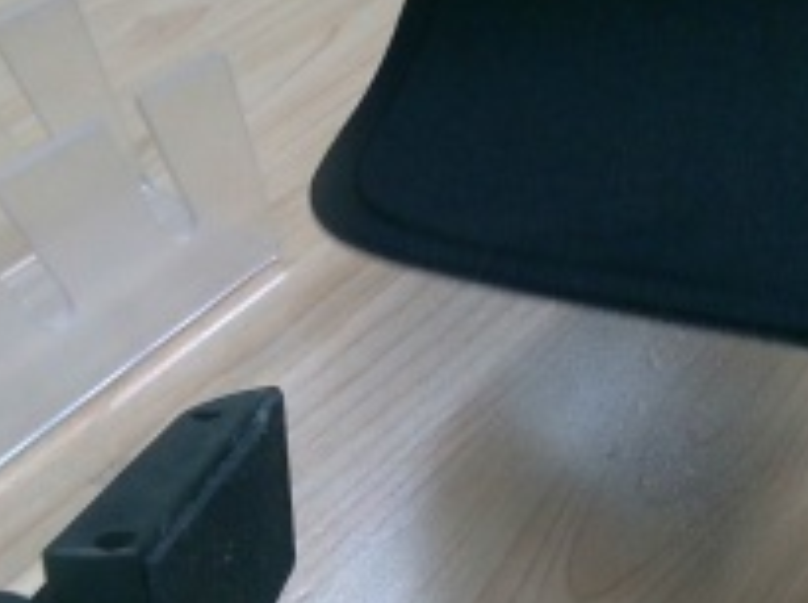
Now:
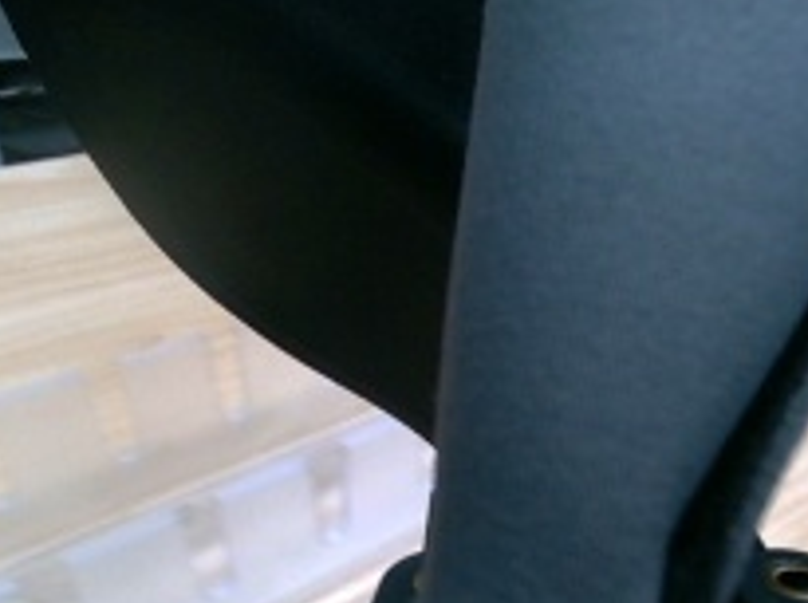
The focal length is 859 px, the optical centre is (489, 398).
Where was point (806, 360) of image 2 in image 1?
on the gripper
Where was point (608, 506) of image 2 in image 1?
moved
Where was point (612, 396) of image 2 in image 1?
moved
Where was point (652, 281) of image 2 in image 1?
moved
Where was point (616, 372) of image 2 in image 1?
moved
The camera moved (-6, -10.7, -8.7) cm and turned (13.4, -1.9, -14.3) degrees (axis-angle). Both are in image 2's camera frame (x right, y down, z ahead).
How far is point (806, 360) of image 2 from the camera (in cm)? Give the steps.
In image 1: it moves with the camera, so can't triangulate
Depth ≈ 6.6 cm
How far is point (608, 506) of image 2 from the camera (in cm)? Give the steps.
In image 1: it moved, so can't triangulate
Depth ≈ 6.4 cm
